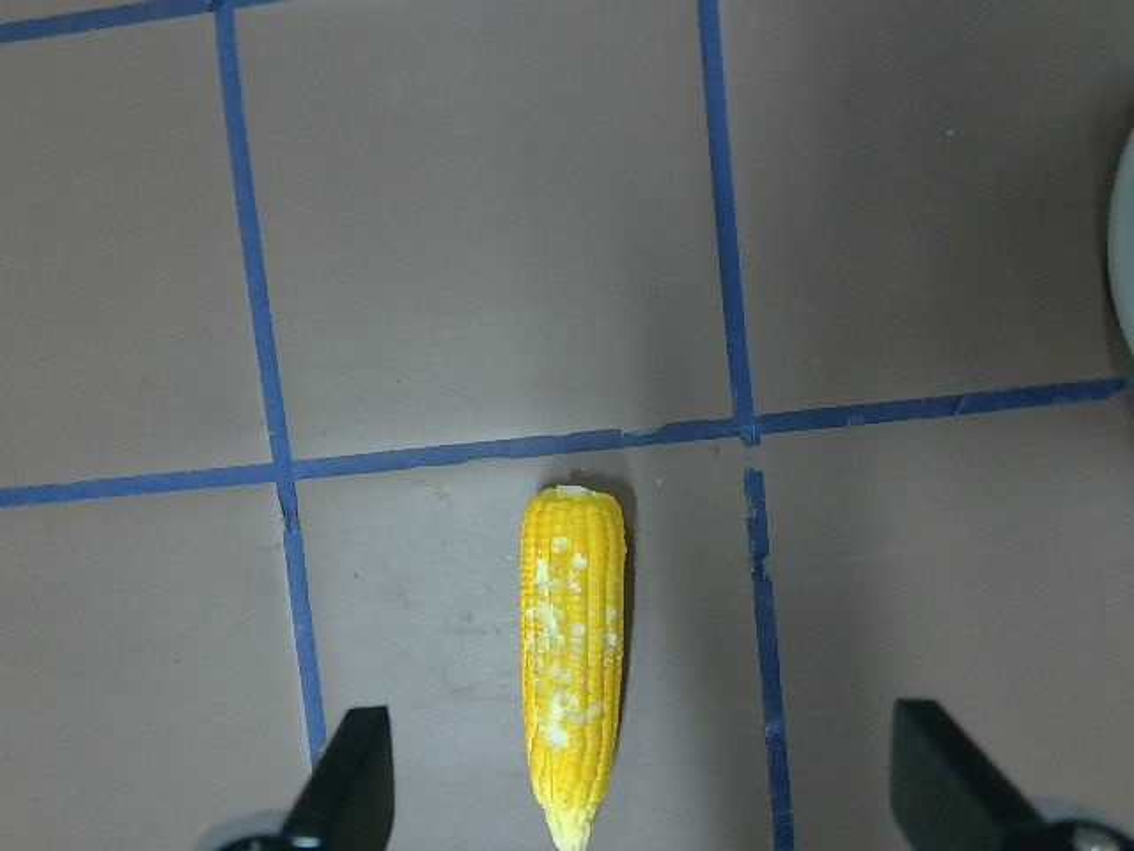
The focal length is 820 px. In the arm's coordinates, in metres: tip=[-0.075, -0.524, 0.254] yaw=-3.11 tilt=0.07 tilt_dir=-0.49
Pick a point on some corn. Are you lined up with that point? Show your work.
Corn: at (573, 539)
Spot straight below the gripper: (629, 505)
Gap right in the image ≈ -0.026 m
Gap up in the image ≈ -0.007 m
Image right, in the arm's axes = (cos(yaw), sin(yaw)) = (cos(-3.11), sin(-3.11)) = (-1.000, -0.032)
Image up, in the arm's axes = (-sin(yaw), cos(yaw)) = (0.032, -1.000)
Move = gap right × image right + gap up × image up = -0.026 × (-1.000, -0.032) + (-0.007) × (0.032, -1.000) = (0.026, 0.008) m
New position = tip + move = (-0.075, -0.524) + (0.026, 0.008) = (-0.049, -0.516) m
Length of the move = √(0.026² + 0.008²) = 0.027 m
Lined up (within 0.02 m)? 0.027 ≥ 0.02, so no
